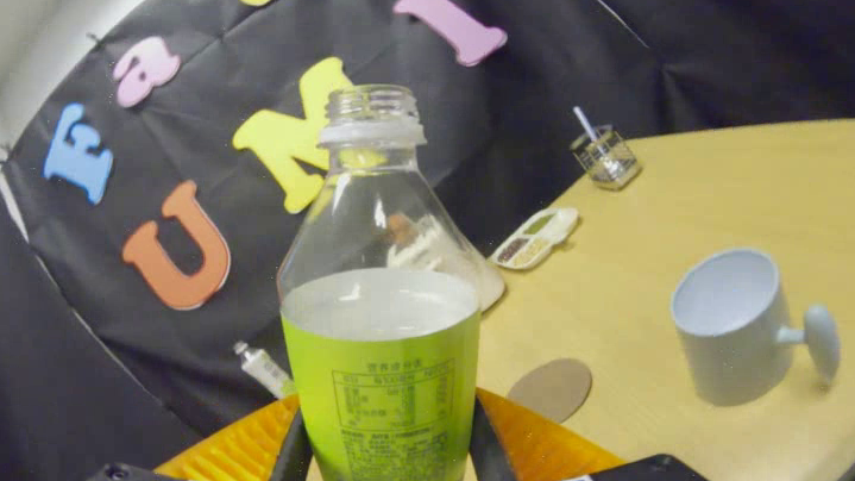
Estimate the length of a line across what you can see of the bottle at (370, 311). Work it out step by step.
Physical size ≈ 5.6 cm
Edge pixels: (281, 304), (478, 320)
Size in pixels = √((478 - 281)² + (320 - 304)²) = 198 px
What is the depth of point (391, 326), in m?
0.095
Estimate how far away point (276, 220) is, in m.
0.880
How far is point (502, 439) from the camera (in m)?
0.098
